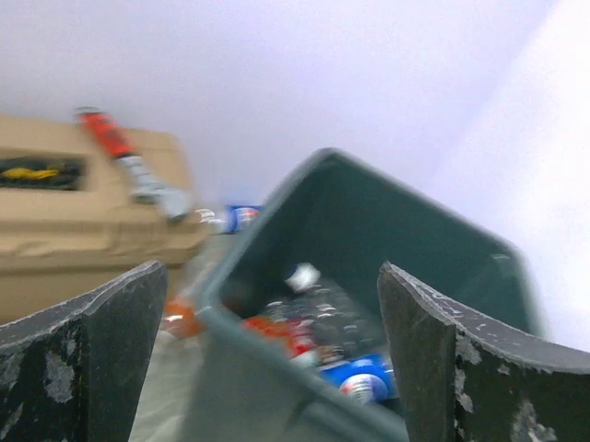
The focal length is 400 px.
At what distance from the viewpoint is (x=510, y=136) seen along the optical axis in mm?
860

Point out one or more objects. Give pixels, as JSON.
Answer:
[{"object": "blue-label bottle", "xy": [237, 218]}]

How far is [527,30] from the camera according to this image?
0.824 metres

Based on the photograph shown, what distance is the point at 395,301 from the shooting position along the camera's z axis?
0.415 ft

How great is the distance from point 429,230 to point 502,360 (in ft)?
1.462

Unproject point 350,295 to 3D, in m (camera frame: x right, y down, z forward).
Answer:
(0.078, 0.105, 0.563)

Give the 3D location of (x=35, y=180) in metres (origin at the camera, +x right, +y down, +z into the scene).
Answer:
(-0.297, -0.046, 0.445)

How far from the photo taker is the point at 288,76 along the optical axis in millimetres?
696

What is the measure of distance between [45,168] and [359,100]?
22.06 inches

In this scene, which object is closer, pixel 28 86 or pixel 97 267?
pixel 97 267

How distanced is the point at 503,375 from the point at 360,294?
19.92 inches

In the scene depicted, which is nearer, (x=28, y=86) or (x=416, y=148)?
(x=28, y=86)

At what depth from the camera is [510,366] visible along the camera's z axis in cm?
6.2

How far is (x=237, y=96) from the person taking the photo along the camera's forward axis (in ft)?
2.248

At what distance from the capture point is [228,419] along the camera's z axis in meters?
0.306

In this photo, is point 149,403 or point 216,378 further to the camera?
point 149,403

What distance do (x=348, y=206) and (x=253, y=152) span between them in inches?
12.92

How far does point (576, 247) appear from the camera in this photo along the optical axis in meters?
0.747
